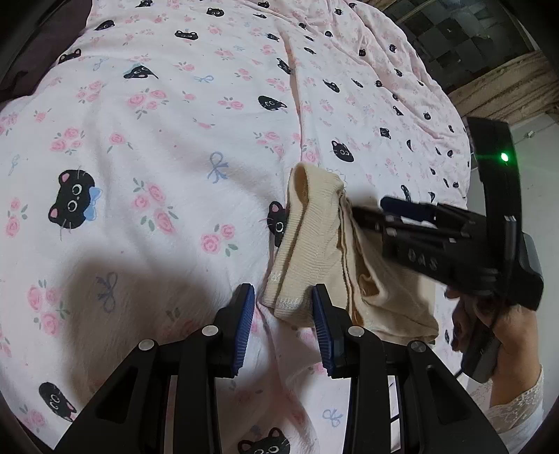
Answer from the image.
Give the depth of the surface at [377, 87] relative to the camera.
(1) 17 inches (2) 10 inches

1

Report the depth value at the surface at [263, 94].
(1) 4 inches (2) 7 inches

2

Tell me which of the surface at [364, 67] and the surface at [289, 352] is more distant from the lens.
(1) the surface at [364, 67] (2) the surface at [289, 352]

1

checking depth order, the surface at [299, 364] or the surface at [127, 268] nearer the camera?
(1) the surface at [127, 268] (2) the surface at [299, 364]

1

